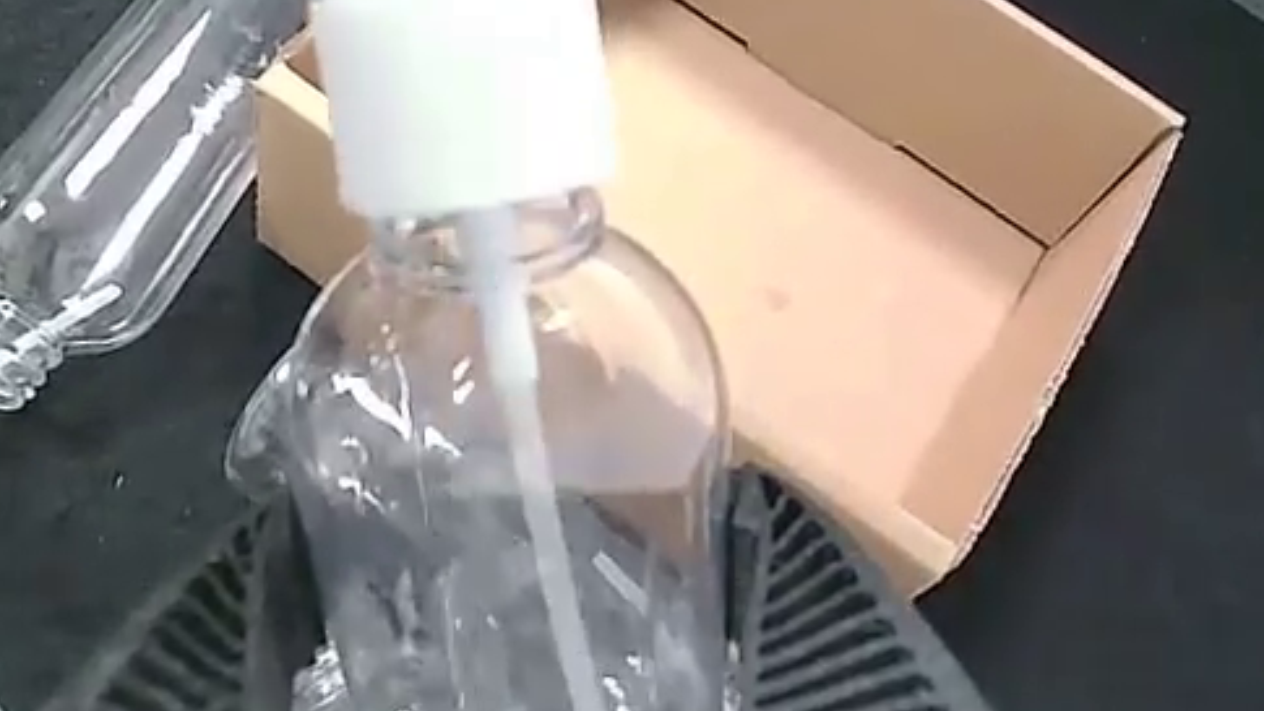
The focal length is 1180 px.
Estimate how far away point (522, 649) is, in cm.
11.9
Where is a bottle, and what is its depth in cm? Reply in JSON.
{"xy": [100, 212], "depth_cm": 22.9}
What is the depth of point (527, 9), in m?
0.099
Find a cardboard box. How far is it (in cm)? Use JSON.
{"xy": [892, 181], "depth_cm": 32.6}
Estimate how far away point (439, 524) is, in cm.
11.6
